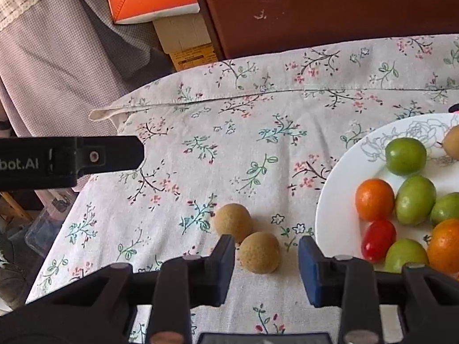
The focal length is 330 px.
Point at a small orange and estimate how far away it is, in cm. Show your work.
Pixel: (375, 194)
Edge pixels: (374, 178), (374, 220)
Size in pixels = 220 − 178 = 42 px
Real size ≈ 2.8 cm
Distance from the camera = focal length × real size / size in pixels = 330 × 2.8 / 42 = 22.0 cm
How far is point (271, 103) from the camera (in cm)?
36.1
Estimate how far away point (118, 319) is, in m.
0.07
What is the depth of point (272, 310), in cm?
19.5
